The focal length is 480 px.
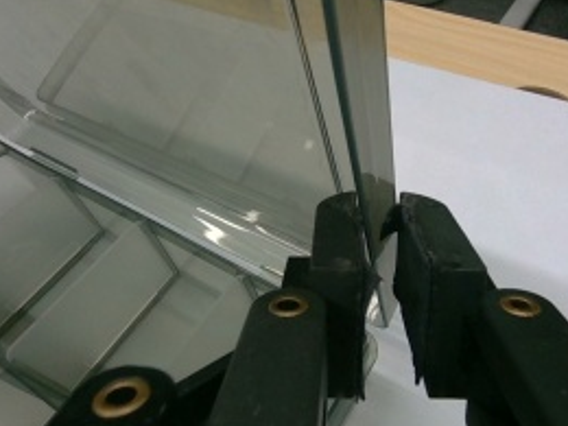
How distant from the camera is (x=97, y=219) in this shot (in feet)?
0.762

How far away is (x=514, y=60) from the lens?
1.016 ft

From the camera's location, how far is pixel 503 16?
4.409ft

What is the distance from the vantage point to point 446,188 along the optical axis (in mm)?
224

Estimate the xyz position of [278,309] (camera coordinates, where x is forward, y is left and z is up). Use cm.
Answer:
(6.8, 0.1, -1.4)

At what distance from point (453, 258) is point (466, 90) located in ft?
0.721

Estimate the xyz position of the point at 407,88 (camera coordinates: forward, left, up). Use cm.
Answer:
(27.1, -7.3, 7.3)

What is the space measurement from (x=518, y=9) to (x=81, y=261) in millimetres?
1502

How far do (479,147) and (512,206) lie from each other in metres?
0.040

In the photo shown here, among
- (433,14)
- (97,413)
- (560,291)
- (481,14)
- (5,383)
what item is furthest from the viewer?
(481,14)

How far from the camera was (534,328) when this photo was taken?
6.1 centimetres

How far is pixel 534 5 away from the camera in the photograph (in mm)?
1341

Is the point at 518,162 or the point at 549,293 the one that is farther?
the point at 518,162

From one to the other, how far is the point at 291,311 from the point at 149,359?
0.147 m

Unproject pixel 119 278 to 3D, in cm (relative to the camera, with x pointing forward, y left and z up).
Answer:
(18.9, 6.2, -2.5)

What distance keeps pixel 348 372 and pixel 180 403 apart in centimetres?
2.6

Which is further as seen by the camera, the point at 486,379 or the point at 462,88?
the point at 462,88

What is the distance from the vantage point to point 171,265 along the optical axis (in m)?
0.209

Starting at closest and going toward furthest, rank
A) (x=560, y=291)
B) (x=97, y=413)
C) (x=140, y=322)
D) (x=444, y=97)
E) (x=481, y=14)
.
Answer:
(x=97, y=413), (x=560, y=291), (x=140, y=322), (x=444, y=97), (x=481, y=14)

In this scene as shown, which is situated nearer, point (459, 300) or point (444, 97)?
point (459, 300)

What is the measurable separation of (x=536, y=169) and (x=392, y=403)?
13.4 centimetres

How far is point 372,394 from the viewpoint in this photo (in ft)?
0.577

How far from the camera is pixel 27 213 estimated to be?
8.02 inches
